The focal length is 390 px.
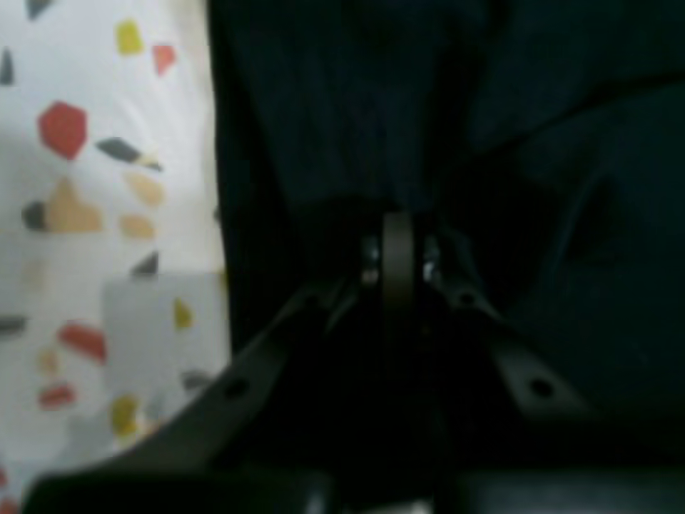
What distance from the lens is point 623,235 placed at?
0.117m

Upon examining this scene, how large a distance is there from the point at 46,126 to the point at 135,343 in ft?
0.211

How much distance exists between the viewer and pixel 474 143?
0.113m

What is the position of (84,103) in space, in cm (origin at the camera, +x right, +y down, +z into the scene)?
(-6.9, -4.1, 11.4)

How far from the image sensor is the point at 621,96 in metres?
0.111

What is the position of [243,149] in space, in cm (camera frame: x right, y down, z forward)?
(-2.7, -3.0, 11.5)

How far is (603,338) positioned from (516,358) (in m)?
0.071

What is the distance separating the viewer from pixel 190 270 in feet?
0.398

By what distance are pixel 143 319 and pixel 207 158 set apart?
0.052m

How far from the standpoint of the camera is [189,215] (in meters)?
0.119

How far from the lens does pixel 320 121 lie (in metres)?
0.113

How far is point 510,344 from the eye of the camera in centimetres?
6.9

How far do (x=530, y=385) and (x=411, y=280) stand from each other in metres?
0.040

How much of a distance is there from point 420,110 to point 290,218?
0.050m

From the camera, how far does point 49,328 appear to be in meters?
0.125

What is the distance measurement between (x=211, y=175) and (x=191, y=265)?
1.06 inches

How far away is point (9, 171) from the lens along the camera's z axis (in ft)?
0.386

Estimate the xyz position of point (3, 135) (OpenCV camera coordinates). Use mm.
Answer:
(-90, -32, 116)
